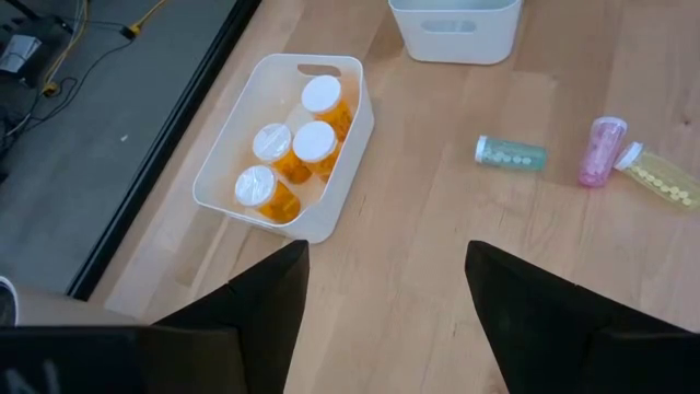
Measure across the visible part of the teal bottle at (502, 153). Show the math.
True span ≈ 6.6 cm
Edges: (476, 148), (544, 161)
Apparent span = √((544 - 476)² + (161 - 148)²) = 69 px
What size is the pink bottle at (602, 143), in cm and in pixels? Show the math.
True span ≈ 6.8 cm
Edges: (586, 185), (614, 117)
Apparent span = √((614 - 586)² + (185 - 117)²) = 74 px
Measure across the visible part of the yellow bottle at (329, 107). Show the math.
True span ≈ 3.6 cm
Edges: (318, 119), (342, 95)
Apparent span = √((342 - 318)² + (119 - 95)²) = 34 px
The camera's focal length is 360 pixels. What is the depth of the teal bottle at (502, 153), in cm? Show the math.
Depth = focal length · true span / apparent span = 360 · 6.6 / 69 = 34.4 cm
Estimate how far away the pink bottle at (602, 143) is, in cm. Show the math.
Depth = focal length · true span / apparent span = 360 · 6.8 / 74 = 33.1 cm
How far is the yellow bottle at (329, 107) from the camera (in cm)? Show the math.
Depth = focal length · true span / apparent span = 360 · 3.6 / 34 = 38.1 cm
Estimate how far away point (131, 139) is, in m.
1.984
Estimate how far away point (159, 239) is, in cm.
46.8
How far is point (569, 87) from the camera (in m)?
0.379
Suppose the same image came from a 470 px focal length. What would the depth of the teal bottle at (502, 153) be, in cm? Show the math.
Depth = focal length · true span / apparent span = 470 · 6.6 / 69 = 45.0 cm
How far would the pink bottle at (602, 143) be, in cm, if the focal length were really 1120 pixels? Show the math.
Depth = focal length · true span / apparent span = 1120 · 6.8 / 74 = 102.9 cm
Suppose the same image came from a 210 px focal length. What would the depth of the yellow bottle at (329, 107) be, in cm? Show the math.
Depth = focal length · true span / apparent span = 210 · 3.6 / 34 = 22.2 cm
